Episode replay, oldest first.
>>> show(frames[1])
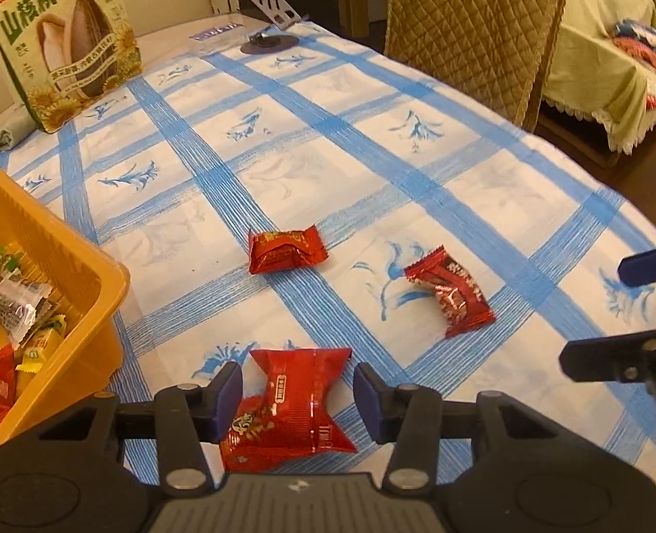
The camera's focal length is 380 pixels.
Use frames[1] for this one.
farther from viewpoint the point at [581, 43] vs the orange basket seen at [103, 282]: The point at [581, 43].
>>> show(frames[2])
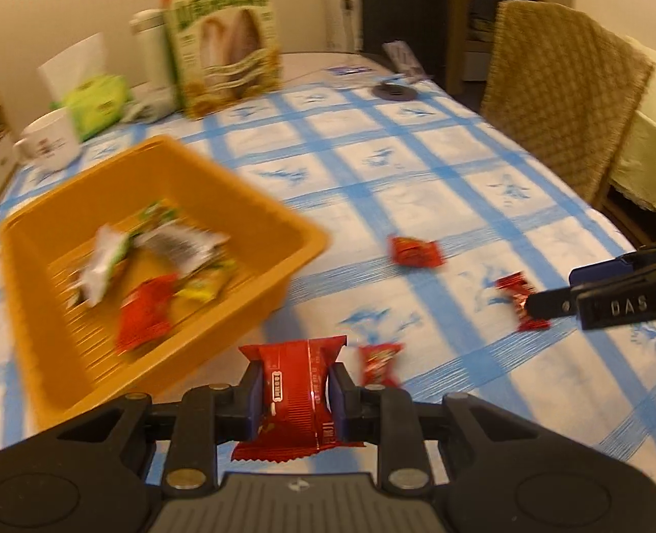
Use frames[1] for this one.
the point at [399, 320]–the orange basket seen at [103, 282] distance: 15.2 centimetres.
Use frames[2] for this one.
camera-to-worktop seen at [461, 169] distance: 42.6 centimetres.
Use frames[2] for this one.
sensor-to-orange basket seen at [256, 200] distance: 27.5 centimetres.
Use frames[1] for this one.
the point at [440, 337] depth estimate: 19.7 centimetres.
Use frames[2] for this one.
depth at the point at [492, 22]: 262.7 centimetres.
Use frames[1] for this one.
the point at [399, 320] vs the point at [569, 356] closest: The point at [569, 356].
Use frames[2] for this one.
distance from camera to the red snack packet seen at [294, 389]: 13.7 centimetres.
